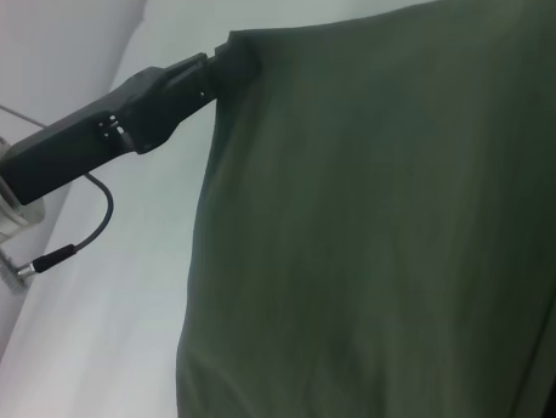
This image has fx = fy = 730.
Question: Distance from camera to pixel <100, 0>: does it exceed 50 inches? True or false?
Answer: False.

Question: From this vantage point, how far off is pixel <172, 175> in inches?
Answer: 23.5 inches.

Question: Answer this for the image: pixel <38, 12> closer to the camera than pixel <181, 243>? True or false?
Answer: False.

Question: Which one is more in the foreground, pixel <92, 410> or pixel <22, 105>?
Answer: Pixel <92, 410>.

